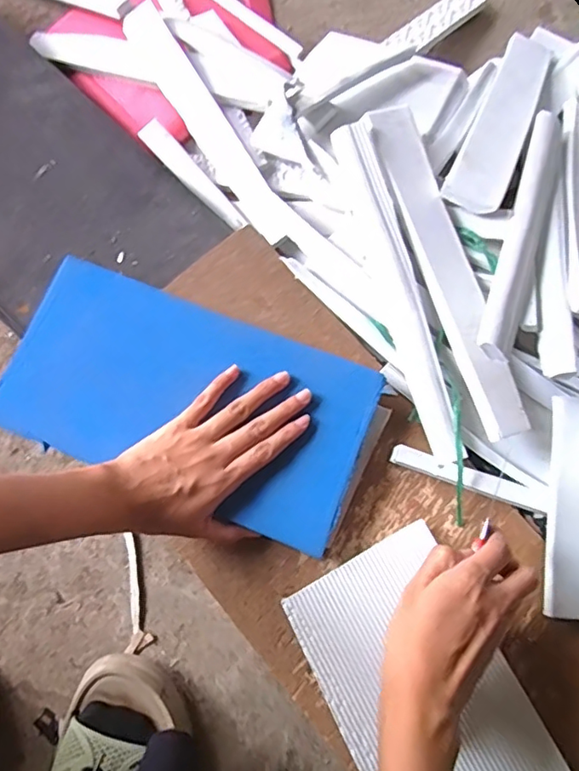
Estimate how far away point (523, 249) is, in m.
0.452
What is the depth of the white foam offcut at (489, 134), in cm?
51.7
